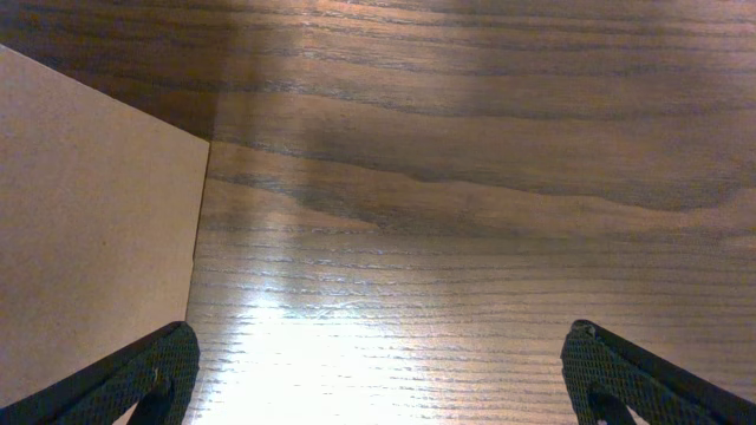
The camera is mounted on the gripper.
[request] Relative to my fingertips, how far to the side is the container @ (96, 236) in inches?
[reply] Left by 2.7 in
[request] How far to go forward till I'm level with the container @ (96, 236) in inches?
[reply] ~0.4 in
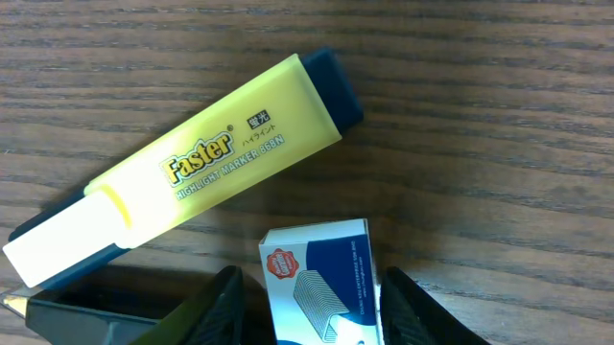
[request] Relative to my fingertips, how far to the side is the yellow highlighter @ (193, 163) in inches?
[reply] Left by 1.2 in
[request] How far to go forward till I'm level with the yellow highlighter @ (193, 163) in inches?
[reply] ~0.3 in
